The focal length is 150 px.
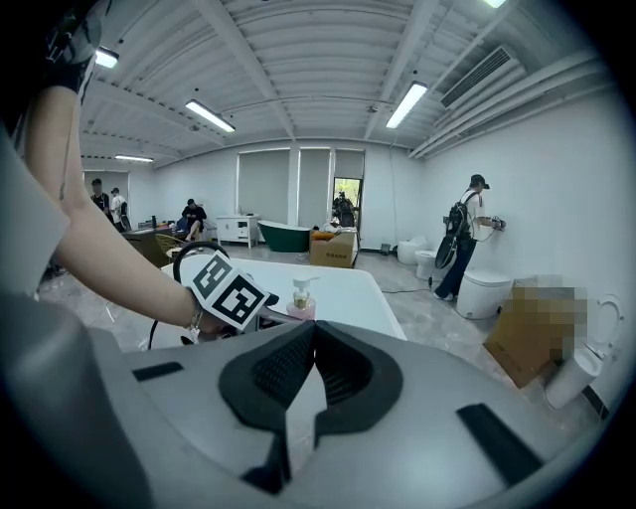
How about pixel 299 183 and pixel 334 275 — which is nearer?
pixel 334 275

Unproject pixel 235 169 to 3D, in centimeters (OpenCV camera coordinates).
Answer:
(-221.4, -212.2, 342.2)

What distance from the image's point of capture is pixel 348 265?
2.532m

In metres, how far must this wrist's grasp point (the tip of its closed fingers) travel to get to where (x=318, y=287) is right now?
0.727

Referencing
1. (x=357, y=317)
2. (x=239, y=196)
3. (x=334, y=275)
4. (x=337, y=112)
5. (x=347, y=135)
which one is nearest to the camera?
(x=357, y=317)

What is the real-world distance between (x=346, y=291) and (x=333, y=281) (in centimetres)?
12.8

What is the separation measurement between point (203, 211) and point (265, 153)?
2.194 m

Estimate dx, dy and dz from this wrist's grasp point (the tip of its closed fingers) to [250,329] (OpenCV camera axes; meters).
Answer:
(-0.091, 0.064, 0.086)

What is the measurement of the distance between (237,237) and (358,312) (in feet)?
12.050

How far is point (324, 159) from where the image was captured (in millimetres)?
3313

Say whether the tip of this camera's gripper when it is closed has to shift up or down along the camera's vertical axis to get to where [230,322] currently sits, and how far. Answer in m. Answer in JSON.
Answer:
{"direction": "down", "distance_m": 0.041}

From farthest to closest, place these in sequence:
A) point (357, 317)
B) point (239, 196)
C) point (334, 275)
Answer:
1. point (239, 196)
2. point (334, 275)
3. point (357, 317)

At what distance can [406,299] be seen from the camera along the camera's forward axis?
166.0 cm

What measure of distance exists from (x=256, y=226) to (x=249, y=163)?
5.543ft

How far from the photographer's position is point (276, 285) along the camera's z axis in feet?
2.655

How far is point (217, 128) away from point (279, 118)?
163.9cm

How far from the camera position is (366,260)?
3.040 m

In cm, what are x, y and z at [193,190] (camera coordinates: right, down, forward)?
(-380.1, -179.1, 361.3)

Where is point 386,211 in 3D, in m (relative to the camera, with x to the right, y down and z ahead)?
(1.616, -0.907, 3.349)

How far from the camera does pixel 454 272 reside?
4.853 ft

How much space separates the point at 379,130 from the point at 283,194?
8.672ft

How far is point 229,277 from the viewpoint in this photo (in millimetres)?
163

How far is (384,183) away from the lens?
3.219 meters

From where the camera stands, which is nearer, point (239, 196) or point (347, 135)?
point (347, 135)

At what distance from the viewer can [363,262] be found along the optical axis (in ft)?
9.505

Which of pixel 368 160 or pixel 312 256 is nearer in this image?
pixel 312 256

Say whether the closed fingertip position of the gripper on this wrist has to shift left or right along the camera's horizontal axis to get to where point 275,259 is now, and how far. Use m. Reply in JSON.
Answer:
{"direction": "left", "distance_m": 0.821}
